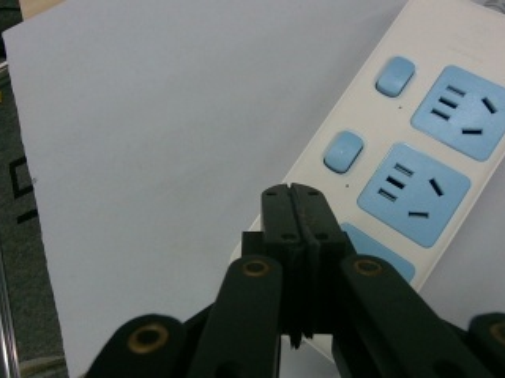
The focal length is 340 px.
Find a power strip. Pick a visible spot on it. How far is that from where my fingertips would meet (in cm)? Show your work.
Where the fingertips would meet: pixel (291, 211), depth ≈ 11.4 cm
Power strip: pixel (403, 155), depth ≈ 14.4 cm
Forward = object depth - fingertip depth = 14.4 - 11.4 = 3.0 cm
Right of the fingertips ≈ 5.0 cm
Down from the fingertips ≈ -2.2 cm
Distance = sqrt(forward^2 + right^2 + down^2) = sqrt(3.0^2 + 5.0^2 + (-2.2)^2) = 6.2 cm
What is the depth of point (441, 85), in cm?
14.8
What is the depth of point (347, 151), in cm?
14.7
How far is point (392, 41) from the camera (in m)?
0.157
